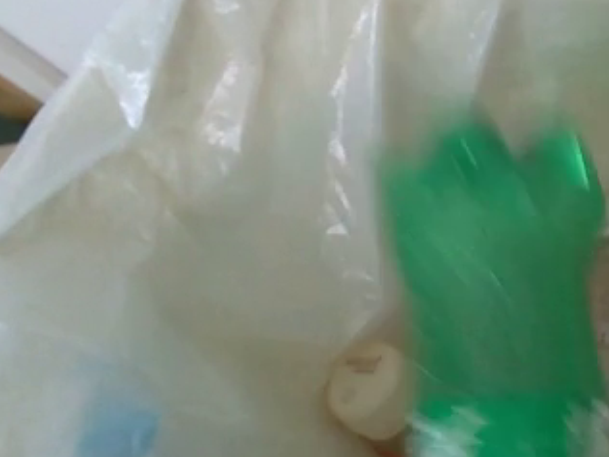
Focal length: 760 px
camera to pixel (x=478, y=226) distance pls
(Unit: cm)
16.7
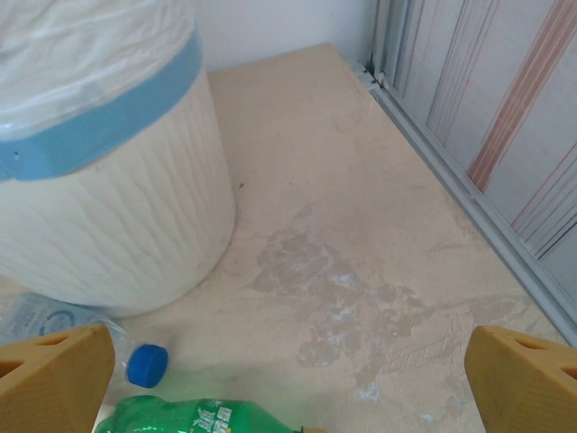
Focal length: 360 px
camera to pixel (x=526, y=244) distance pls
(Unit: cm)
40.2
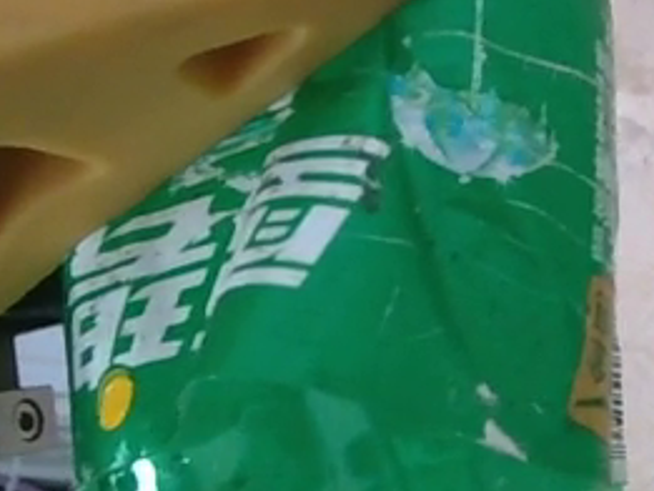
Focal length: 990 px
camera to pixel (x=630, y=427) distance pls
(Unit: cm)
33.4
